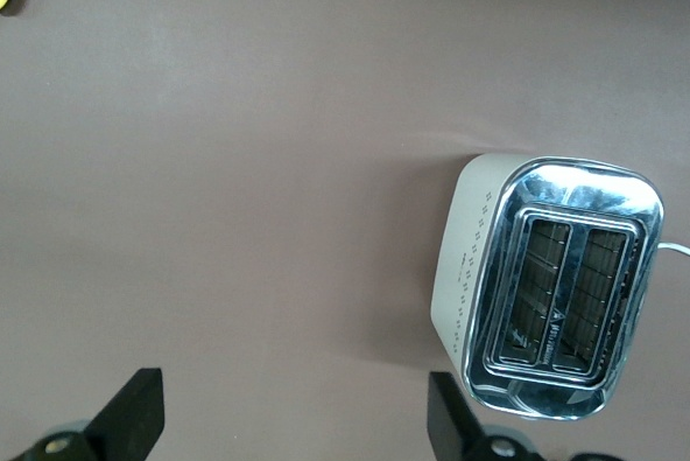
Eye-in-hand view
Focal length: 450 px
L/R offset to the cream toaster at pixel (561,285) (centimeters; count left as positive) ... -23
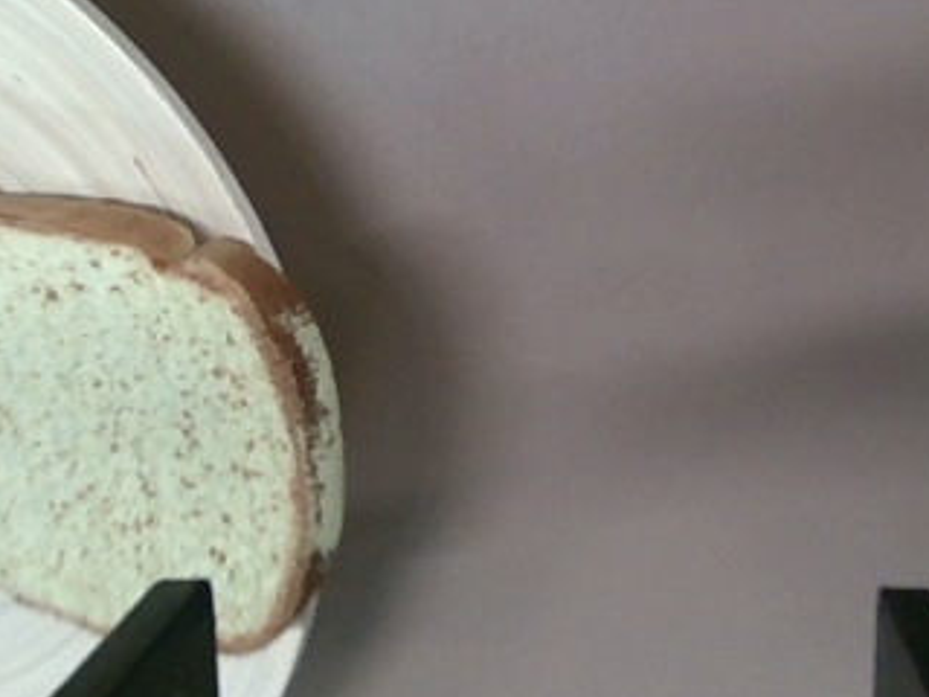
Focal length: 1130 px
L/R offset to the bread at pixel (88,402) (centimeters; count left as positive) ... 12
